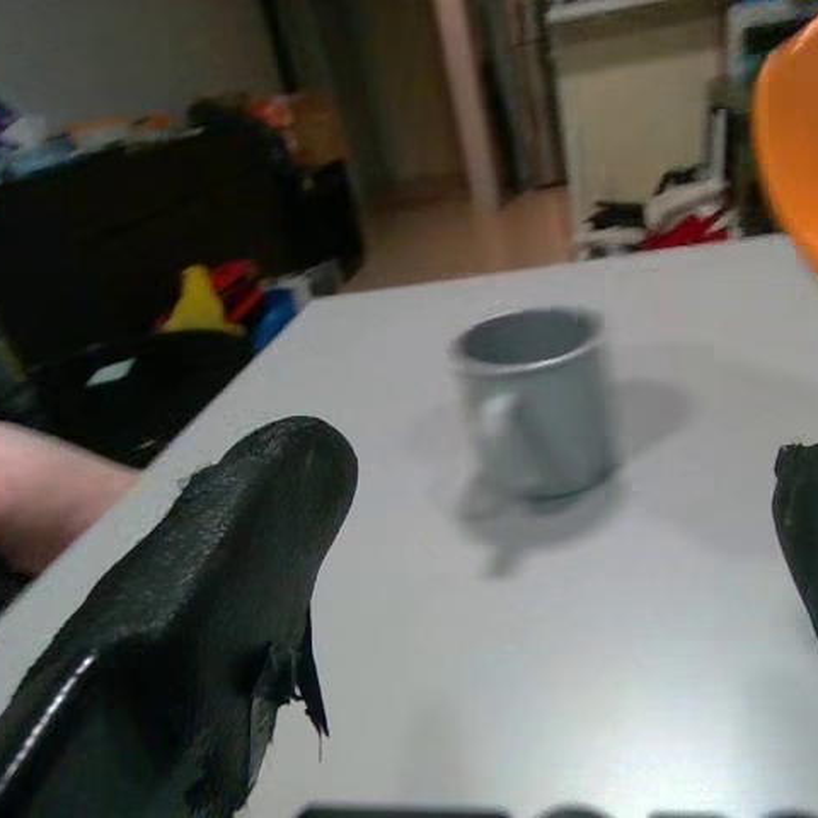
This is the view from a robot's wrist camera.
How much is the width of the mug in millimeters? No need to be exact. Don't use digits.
seventy-one millimetres
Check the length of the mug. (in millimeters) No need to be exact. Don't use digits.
one hundred five millimetres
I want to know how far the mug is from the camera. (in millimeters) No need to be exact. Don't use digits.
three hundred twenty-seven millimetres
